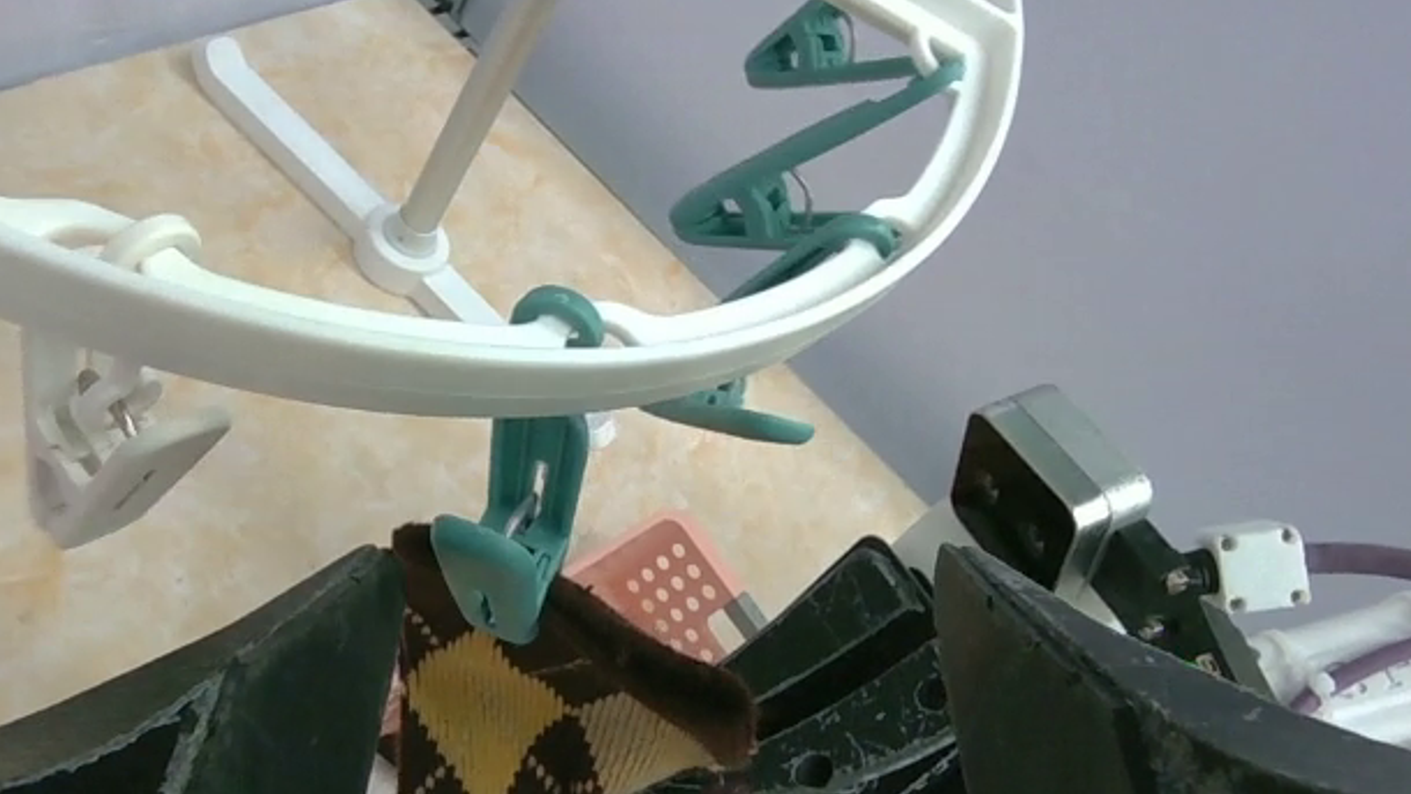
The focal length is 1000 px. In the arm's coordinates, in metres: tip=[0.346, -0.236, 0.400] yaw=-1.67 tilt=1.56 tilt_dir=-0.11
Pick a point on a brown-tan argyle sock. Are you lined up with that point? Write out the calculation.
Brown-tan argyle sock: at (556, 721)
Going straight down, the gripper lands at: (449, 773)
Gap right in the picture ≈ 0.016 m
Gap up in the picture ≈ 0.009 m
Picture right, in the arm's axes = (cos(yaw), sin(yaw)) = (cos(-1.67), sin(-1.67)) = (-0.099, -0.995)
Picture up, in the arm's axes = (-sin(yaw), cos(yaw)) = (0.995, -0.099)
Move = gap right × picture right + gap up × picture up = 0.016 × (-0.099, -0.995) + 0.009 × (0.995, -0.099) = (0.007, -0.017) m
New position = tip + move = (0.346, -0.236) + (0.007, -0.017) = (0.353, -0.253) m
Length of the move = √(0.007² + (-0.017)²) = 0.018 m
Lined up (within 0.02 m)? 0.018 < 0.02, so yes
